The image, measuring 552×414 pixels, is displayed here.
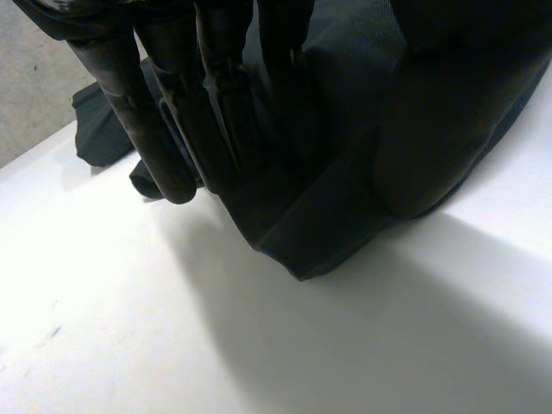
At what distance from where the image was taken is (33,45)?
0.565 meters

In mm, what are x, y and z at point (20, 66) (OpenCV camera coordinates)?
(-433, -242, 566)

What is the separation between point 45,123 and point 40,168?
135mm

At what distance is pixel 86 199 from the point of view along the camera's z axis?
1.276 ft

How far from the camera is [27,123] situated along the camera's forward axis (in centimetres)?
59.9

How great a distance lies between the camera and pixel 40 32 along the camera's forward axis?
565mm

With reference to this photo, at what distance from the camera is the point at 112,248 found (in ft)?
0.968

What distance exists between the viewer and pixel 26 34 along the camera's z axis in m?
0.555

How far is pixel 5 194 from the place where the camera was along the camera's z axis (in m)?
0.520

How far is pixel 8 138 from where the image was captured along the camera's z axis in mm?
592

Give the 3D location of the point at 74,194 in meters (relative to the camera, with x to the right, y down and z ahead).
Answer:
(-0.248, -0.019, 0.413)

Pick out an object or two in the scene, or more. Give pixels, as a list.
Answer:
- white table [129, 328]
- dark shorts [319, 224]

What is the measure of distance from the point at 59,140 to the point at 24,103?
88 millimetres
